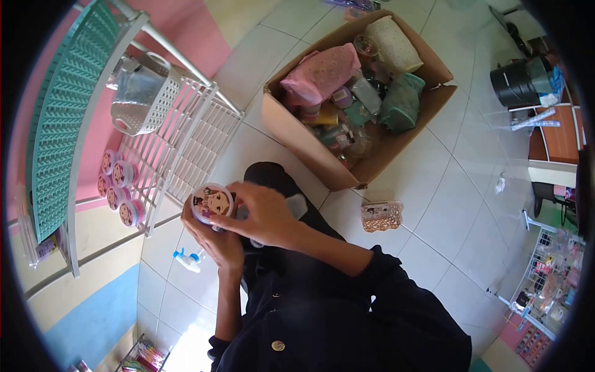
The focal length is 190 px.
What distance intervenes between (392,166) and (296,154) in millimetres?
368

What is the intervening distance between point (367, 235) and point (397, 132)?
0.38 m

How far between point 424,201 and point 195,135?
36.10 inches

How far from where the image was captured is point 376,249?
0.33 m

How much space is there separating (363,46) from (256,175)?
22.28 inches

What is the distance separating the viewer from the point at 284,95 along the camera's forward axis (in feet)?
1.57

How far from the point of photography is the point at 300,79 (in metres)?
0.37

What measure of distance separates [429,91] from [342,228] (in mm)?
640

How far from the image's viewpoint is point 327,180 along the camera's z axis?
520mm

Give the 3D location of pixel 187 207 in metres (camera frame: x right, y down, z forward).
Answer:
(-0.161, 0.021, 0.243)

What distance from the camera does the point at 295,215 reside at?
342mm

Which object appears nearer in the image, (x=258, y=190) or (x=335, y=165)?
(x=258, y=190)

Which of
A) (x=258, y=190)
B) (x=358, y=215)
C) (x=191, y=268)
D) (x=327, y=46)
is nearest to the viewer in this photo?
(x=258, y=190)

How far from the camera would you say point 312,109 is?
503 mm

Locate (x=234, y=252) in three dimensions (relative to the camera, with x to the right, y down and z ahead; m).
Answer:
(-0.097, 0.090, 0.266)

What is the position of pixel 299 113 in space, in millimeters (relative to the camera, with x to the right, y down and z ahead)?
(1, -238, 538)

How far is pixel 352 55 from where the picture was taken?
38.8 centimetres

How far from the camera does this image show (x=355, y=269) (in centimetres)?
28.1

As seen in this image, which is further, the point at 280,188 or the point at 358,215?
the point at 358,215

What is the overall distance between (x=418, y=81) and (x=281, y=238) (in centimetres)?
61.6

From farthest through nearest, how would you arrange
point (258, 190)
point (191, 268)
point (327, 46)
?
1. point (191, 268)
2. point (327, 46)
3. point (258, 190)

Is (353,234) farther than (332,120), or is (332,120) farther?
(353,234)

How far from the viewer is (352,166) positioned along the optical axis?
0.61 meters
